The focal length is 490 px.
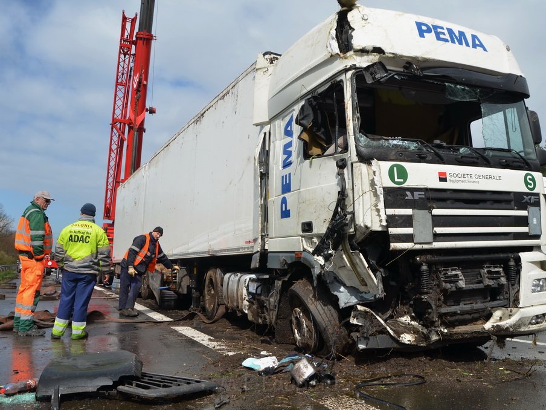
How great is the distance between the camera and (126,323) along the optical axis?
25.9 feet

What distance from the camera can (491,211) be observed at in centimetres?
448

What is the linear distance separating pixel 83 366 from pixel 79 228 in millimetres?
3221

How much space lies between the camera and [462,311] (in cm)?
430

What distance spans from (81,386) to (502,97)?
15.7 ft

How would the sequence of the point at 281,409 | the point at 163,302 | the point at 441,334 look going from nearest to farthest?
the point at 281,409, the point at 441,334, the point at 163,302

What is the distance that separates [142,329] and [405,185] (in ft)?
16.2

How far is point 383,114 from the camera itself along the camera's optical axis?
5060mm

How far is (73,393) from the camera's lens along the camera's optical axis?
381 centimetres

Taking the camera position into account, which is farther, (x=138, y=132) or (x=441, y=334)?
(x=138, y=132)

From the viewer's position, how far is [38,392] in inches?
146

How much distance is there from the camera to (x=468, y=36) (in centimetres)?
493

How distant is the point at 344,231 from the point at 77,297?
4.10 metres

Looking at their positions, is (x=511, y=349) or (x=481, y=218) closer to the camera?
(x=481, y=218)

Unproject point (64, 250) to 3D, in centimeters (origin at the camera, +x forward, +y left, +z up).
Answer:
(670, 285, -63)

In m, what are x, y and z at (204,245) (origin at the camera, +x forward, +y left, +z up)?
(8.32, 1.17, -0.69)

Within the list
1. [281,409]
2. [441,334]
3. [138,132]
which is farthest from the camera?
[138,132]

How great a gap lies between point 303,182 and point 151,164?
8.28 meters

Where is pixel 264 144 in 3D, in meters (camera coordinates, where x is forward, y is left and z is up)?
(6.21, 0.11, 0.78)

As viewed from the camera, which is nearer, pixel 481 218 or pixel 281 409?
pixel 281 409

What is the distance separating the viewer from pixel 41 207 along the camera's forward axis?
694cm

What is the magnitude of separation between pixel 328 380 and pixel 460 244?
1658 mm

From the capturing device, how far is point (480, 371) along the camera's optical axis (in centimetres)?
444
